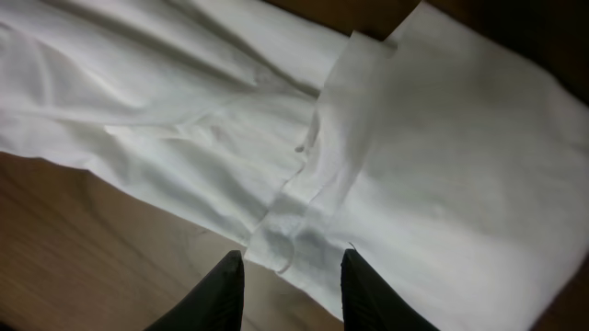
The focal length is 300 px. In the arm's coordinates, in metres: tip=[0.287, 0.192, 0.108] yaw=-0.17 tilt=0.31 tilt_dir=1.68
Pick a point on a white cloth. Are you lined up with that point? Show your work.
White cloth: pixel (160, 90)
Spot straight below the gripper: (307, 191)
Offset right in the picture ≈ -0.095 m
Offset up in the picture ≈ 0.068 m
Picture right, in the arm's axes = (cos(yaw), sin(yaw)) = (cos(-0.17), sin(-0.17)) = (0.986, -0.169)
Picture up, in the arm's axes = (-sin(yaw), cos(yaw)) = (0.169, 0.986)
Move = offset right * picture right + offset up * picture up = -0.095 * (0.986, -0.169) + 0.068 * (0.169, 0.986) = (-0.082, 0.083) m
Goal = tip + move = (0.287, 0.192) + (-0.082, 0.083) = (0.205, 0.275) m
Distance to move = sqrt((-0.082)^2 + 0.083^2) = 0.117 m
Lined up (within 0.02 m)? 0.117 >= 0.02, so no
